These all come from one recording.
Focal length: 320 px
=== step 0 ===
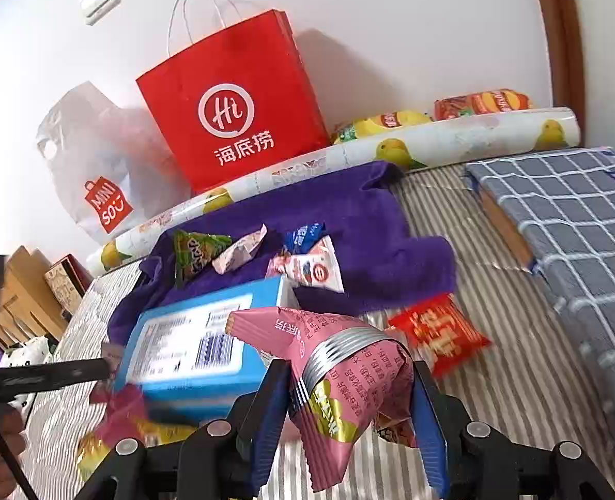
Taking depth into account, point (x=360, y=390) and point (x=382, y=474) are 11.3 centimetres apart.
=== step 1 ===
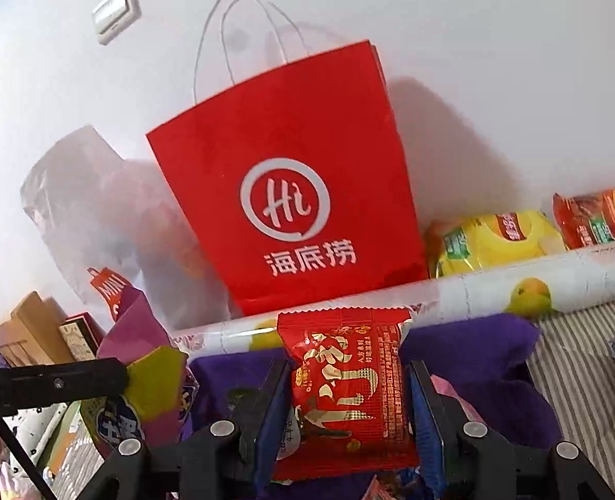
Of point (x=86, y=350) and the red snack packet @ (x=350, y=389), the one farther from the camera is point (x=86, y=350).
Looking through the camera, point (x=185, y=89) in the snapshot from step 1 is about 38.0 centimetres away.
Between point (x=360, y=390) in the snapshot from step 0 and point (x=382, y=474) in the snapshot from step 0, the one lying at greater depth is point (x=382, y=474) in the snapshot from step 0.
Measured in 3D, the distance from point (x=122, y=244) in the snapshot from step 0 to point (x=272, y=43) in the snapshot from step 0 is 39.7 centimetres.
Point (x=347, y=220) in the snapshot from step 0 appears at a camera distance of 36.0 centimetres.
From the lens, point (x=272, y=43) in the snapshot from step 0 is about 35.9 centimetres away.
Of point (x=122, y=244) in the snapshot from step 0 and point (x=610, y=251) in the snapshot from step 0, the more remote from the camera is point (x=122, y=244) in the snapshot from step 0.
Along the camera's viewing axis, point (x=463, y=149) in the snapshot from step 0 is 37.6 centimetres out.
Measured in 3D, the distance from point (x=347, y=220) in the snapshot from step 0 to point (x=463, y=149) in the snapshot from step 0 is 19.1 centimetres.
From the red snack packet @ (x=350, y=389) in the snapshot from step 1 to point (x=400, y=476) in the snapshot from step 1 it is 13.6 centimetres.
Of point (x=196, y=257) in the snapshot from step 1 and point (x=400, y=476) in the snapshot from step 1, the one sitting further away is point (x=196, y=257) in the snapshot from step 1.
